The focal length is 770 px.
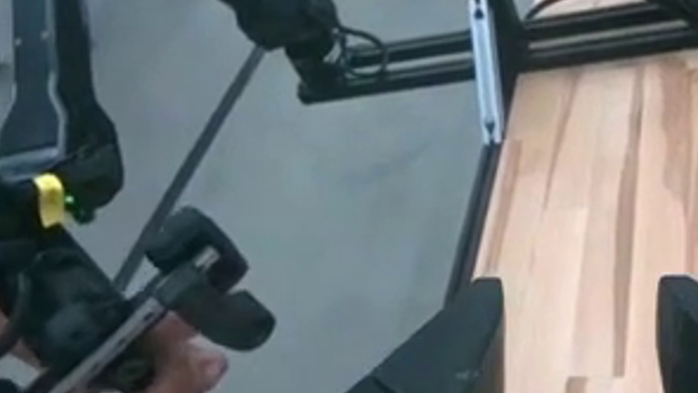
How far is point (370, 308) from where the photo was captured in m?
1.98

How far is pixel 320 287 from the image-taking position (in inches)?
83.55

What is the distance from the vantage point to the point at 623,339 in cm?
57.2

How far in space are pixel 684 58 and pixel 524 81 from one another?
0.18 m

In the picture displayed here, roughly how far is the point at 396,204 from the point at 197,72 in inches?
55.64

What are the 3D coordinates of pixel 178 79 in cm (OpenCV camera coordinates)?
(-66.9, -47.8, 331.2)

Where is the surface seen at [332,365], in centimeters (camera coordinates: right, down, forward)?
(-3.1, 40.7, 191.3)

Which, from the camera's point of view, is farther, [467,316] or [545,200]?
[545,200]

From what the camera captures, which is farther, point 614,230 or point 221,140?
point 221,140

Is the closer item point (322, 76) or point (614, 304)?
point (614, 304)

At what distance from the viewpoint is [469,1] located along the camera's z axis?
797 mm

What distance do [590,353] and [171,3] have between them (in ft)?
11.90

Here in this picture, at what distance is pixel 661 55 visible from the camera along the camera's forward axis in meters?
0.77

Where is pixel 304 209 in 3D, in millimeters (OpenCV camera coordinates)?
(-123, 38, 2391)

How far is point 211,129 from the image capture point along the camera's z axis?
292.4cm

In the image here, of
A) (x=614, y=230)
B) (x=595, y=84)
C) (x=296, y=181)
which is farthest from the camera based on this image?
(x=296, y=181)

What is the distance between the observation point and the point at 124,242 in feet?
8.75

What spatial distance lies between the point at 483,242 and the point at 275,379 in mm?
1356

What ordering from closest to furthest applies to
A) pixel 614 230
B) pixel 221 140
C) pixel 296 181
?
pixel 614 230, pixel 296 181, pixel 221 140

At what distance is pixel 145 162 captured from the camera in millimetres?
2969

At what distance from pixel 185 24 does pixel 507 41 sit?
3.02 m

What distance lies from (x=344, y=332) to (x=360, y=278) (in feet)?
0.55

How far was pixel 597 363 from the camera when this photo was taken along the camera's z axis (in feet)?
1.87
